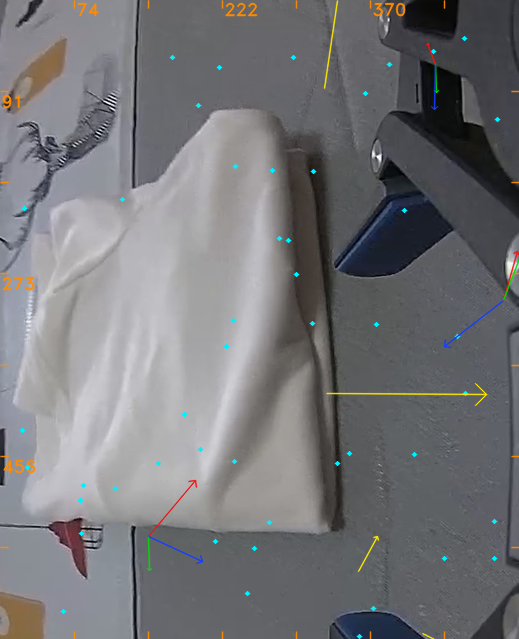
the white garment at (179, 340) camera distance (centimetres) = 35
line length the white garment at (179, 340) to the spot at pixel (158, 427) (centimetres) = 5
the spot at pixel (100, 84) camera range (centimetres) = 57
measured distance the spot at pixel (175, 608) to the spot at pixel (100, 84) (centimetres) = 48
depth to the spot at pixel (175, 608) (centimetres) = 37
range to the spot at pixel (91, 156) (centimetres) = 55
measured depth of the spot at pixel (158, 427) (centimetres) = 35
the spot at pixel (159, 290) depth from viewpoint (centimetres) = 37
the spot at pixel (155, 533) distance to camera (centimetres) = 40
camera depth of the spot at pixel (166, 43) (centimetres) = 51
